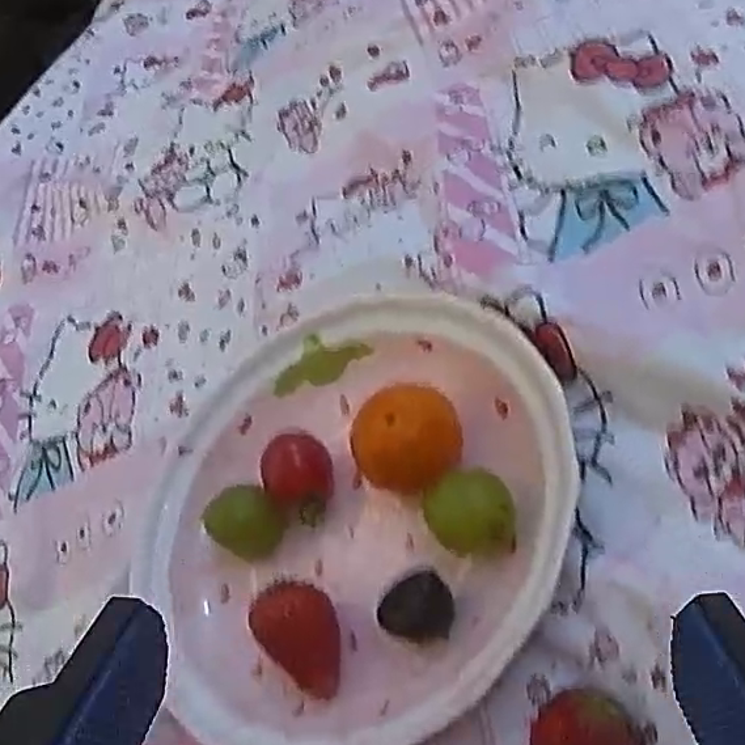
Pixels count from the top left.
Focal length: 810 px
**Relative to the strawberry seen at <297, 635>, tell me if the dark grape is right or left in the image.**
right

**Is the strawberry seen at <297, 635> too wide for gripper fingers that max out at 5.5 cm? (Y/N)**
N

